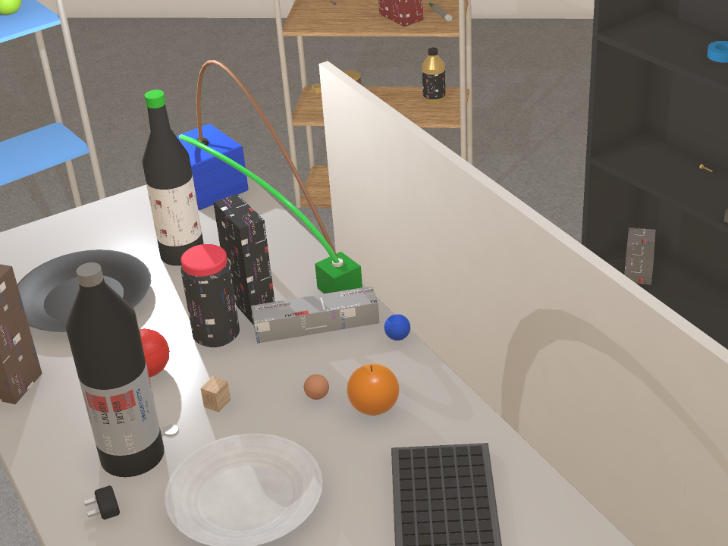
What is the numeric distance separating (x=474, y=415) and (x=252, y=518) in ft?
1.14

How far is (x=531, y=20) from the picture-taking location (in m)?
4.76

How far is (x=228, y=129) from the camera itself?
4.17 meters

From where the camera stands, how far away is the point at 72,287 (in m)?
1.97

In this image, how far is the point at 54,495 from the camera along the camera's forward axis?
5.209 ft

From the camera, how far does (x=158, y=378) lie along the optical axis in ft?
5.82

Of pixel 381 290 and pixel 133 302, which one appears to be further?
pixel 381 290

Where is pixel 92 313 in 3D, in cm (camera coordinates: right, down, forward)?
(-33.3, 5.0, 146.9)

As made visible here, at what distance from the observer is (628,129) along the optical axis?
2.71 m

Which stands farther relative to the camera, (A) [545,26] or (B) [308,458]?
(A) [545,26]

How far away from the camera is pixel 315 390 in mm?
1690

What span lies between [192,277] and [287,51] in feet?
9.97

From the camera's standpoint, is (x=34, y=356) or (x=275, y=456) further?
(x=34, y=356)

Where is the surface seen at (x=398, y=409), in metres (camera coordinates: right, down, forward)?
(0.049, 0.192, 1.686)

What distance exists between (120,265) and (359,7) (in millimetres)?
1723

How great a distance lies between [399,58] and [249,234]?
2.89m

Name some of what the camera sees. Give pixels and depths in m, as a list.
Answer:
- ball (316,387): 1.690 m
- box (245,252): 1.787 m

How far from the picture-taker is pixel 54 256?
2057 millimetres
